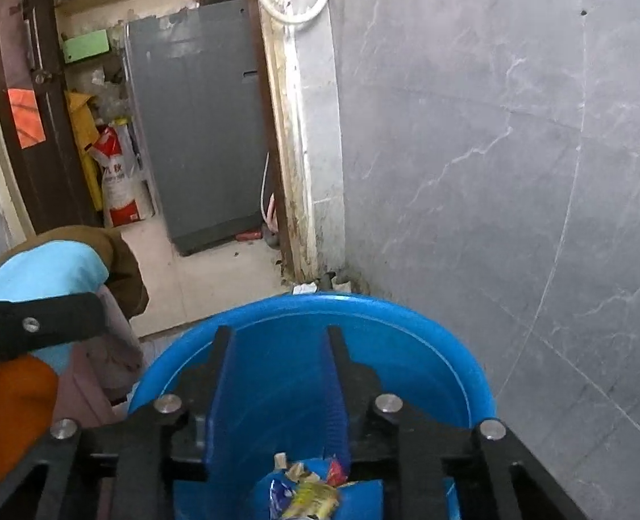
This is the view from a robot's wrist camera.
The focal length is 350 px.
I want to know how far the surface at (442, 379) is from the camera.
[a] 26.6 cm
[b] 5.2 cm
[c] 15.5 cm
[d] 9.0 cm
a
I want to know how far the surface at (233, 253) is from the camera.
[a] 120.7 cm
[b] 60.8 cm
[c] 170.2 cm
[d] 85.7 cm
a
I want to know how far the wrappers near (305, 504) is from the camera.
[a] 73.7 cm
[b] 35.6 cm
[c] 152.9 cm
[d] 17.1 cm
b
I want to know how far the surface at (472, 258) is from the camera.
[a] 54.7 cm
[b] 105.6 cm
a
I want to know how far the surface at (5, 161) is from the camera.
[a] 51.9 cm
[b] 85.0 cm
a
